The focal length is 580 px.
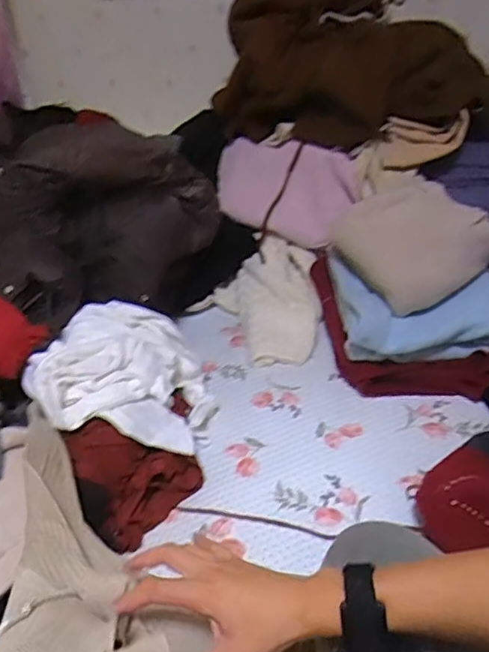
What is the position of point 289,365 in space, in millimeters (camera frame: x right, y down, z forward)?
(80, 73, 1032)

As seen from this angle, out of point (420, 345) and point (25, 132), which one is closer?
point (420, 345)

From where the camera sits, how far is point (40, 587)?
453mm

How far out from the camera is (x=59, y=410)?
2.589 ft

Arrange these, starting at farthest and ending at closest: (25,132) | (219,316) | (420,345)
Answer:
(219,316) → (25,132) → (420,345)

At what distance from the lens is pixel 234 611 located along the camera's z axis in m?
0.453

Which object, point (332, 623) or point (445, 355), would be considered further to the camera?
point (445, 355)

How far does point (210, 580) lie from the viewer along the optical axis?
1.552 ft

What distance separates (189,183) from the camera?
106.0cm

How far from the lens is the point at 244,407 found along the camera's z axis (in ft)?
3.180

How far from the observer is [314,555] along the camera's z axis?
0.739m

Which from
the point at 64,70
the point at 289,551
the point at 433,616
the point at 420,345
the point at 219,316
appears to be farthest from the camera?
the point at 64,70

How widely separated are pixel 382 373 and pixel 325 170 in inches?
16.95

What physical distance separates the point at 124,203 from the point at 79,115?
242 mm

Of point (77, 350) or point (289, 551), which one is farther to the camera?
point (77, 350)

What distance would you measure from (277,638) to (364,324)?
562 mm

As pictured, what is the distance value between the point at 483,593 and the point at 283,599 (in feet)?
0.503

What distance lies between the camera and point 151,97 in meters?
1.831

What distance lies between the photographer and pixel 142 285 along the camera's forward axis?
102.3cm

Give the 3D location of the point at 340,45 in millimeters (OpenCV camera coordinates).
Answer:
(176, -509, 1111)

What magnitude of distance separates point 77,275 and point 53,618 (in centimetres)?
66.5

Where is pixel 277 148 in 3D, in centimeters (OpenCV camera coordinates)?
(6.6, -35.2, 119.1)
